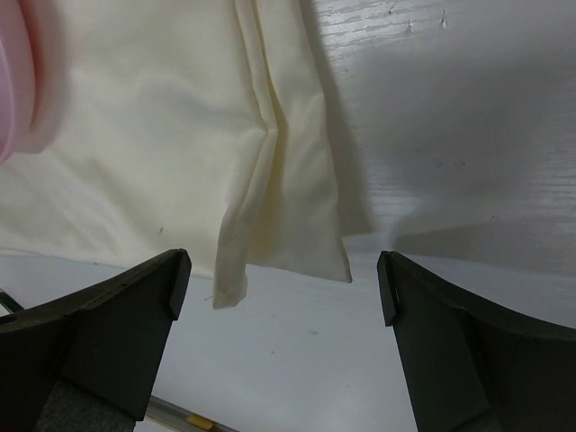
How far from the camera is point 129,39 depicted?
0.157 meters

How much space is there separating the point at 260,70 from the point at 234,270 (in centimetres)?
8.8

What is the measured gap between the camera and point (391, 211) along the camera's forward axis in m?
0.146

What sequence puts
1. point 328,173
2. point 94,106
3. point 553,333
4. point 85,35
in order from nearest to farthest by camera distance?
1. point 553,333
2. point 328,173
3. point 85,35
4. point 94,106

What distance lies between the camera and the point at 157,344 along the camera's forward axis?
12.4 centimetres

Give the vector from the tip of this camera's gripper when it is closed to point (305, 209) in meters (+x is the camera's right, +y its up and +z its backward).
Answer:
(0.010, 0.021, -0.008)

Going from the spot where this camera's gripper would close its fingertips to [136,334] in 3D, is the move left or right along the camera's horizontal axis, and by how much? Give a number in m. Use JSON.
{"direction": "left", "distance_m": 0.043}

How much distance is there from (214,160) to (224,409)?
0.259m

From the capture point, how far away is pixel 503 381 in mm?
63

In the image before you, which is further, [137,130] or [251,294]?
[251,294]

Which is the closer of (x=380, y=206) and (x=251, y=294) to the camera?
(x=380, y=206)

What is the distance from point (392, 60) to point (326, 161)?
45mm

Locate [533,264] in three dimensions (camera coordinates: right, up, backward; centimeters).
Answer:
(8.9, -1.9, -13.1)

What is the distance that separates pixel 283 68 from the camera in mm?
134

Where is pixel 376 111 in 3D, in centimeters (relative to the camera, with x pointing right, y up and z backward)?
(2.9, 3.7, -12.8)

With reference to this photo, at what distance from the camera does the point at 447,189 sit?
5.18 inches

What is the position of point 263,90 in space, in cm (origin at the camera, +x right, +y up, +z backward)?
(-1.3, 4.9, -14.1)

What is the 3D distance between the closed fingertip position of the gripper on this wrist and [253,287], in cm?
7.0

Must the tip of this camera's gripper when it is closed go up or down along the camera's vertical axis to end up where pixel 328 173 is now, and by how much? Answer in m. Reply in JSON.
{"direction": "up", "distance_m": 0.036}

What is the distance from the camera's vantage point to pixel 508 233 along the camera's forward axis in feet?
0.426

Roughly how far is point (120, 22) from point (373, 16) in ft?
0.370

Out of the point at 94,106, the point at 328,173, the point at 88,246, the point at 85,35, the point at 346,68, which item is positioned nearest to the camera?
the point at 346,68

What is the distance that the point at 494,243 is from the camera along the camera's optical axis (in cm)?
13.4

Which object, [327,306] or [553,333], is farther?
[327,306]

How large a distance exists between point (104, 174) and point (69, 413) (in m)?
0.166

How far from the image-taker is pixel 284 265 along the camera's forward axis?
178mm

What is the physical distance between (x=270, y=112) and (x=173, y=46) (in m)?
0.052
